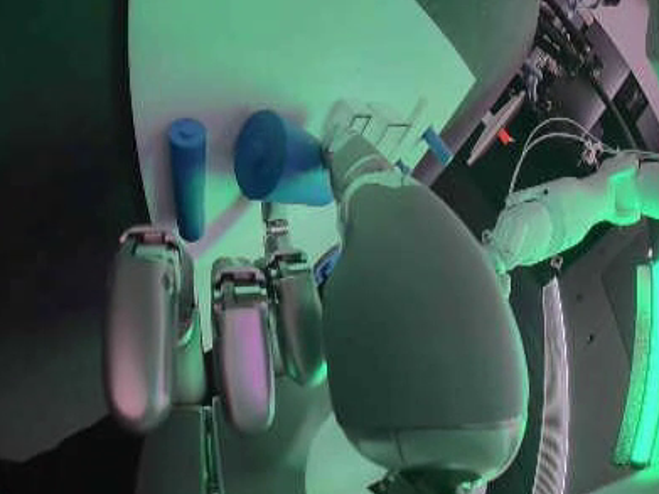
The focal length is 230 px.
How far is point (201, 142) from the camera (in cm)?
7.2
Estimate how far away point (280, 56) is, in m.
0.084
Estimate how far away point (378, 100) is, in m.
0.153
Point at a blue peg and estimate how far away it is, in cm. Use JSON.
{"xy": [184, 174], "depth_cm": 7.4}
